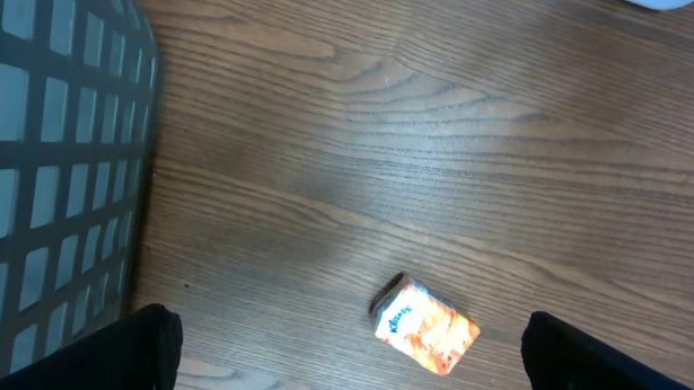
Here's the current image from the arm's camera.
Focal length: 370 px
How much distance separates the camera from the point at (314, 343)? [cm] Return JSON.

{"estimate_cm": 31.7}

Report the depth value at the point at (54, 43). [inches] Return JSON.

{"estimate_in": 5.7}

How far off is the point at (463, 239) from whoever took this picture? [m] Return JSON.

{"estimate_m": 0.314}

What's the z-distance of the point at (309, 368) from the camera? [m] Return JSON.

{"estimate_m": 0.320}

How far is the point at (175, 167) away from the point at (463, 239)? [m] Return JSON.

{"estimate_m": 0.246}

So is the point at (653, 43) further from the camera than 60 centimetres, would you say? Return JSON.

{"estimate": false}

